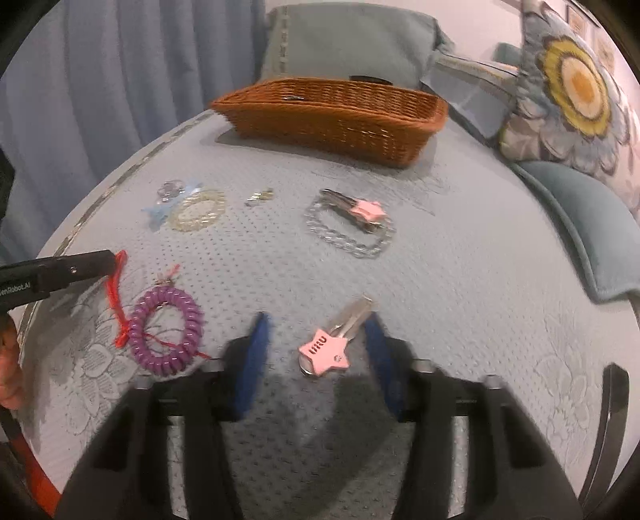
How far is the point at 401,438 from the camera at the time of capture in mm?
86

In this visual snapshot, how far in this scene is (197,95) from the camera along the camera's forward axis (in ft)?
1.990

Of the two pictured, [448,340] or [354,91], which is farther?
[354,91]

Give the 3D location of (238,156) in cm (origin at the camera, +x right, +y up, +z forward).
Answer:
(-9.5, 12.2, 26.2)

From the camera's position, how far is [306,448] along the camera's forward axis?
0.085 meters

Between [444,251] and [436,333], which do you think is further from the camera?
[444,251]

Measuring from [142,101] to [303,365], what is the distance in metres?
0.760

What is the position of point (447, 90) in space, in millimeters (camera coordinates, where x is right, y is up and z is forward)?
(425, 566, 595)

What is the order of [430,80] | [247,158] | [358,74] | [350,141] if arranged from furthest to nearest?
1. [358,74]
2. [430,80]
3. [247,158]
4. [350,141]

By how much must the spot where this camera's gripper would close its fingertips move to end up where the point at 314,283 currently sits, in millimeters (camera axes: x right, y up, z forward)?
(-4, 23, 14)

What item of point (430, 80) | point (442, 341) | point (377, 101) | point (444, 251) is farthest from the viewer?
point (430, 80)

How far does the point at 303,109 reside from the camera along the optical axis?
20.3 cm

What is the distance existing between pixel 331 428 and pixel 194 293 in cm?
11.0

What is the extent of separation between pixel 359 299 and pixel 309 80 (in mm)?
384

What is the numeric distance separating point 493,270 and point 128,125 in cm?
72.1

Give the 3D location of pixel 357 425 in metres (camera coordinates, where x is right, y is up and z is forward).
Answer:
(0.017, -0.074, 0.092)

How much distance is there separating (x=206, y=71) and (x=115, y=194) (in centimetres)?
68.9

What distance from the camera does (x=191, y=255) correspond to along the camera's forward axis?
160 millimetres

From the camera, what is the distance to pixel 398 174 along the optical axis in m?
0.230

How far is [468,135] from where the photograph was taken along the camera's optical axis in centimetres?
41.3

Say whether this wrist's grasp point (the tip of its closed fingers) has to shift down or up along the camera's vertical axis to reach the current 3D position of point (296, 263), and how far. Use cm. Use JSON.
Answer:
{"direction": "up", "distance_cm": 3.5}

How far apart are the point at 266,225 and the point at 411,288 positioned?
0.109 m

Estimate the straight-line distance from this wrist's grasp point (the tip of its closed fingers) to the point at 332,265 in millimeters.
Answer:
41

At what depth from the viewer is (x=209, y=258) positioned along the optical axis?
0.157 m

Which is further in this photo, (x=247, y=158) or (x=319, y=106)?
(x=247, y=158)

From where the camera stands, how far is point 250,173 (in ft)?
0.762

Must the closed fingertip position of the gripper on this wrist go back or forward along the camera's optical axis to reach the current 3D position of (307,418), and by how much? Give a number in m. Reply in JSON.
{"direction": "back", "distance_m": 0.034}
